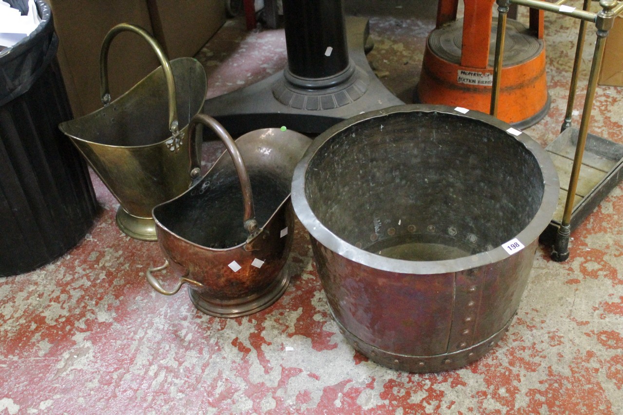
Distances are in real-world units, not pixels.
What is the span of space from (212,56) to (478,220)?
1.98 meters

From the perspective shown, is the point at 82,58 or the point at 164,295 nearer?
the point at 164,295

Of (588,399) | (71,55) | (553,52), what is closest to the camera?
(588,399)

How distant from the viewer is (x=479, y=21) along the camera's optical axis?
2.38m

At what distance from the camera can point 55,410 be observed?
1.77 metres

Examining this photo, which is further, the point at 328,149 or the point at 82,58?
the point at 82,58

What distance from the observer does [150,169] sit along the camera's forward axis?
2.11 metres

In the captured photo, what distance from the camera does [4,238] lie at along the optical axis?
2.09 m

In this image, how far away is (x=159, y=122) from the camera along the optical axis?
2.44 metres

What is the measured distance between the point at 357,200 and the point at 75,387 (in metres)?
1.04

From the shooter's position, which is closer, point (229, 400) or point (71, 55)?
point (229, 400)

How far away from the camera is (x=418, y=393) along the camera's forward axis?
1.73m

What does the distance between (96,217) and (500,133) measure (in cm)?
155

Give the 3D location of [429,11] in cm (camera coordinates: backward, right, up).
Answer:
(-371, 71, 118)

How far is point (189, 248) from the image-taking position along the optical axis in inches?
69.7

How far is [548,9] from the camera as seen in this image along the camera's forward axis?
1.74 metres

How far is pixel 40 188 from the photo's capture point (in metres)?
2.08

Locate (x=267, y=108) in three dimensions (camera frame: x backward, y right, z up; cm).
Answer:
(-265, -19, 42)

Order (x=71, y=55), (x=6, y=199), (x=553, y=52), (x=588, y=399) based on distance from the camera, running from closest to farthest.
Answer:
(x=588, y=399) → (x=6, y=199) → (x=71, y=55) → (x=553, y=52)

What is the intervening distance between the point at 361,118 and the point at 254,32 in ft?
6.54

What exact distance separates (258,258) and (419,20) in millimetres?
2329

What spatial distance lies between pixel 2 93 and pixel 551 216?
1.57m

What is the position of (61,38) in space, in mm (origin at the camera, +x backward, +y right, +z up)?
(-2389, -972, 656)
